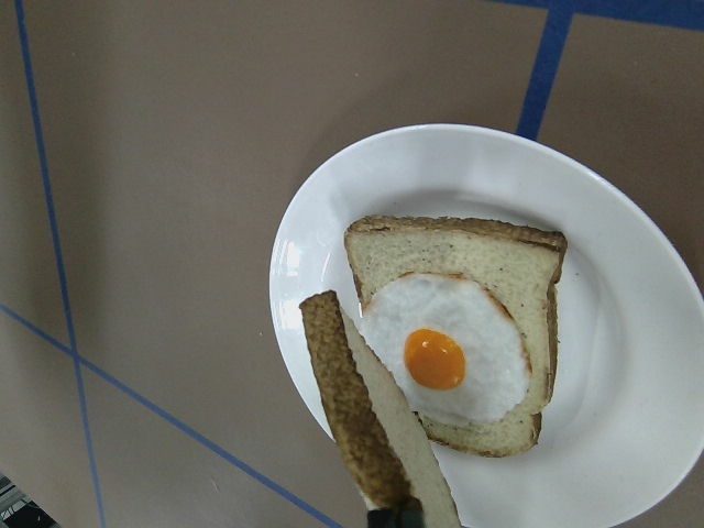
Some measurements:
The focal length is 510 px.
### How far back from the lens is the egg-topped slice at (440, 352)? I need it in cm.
25.8 cm

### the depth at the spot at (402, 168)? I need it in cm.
24.1 cm

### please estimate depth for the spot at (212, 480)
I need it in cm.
49.1 cm

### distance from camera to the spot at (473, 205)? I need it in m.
0.241 m

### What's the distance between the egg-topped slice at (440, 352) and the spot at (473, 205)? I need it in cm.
7.6 cm

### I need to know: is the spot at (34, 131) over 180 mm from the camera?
yep

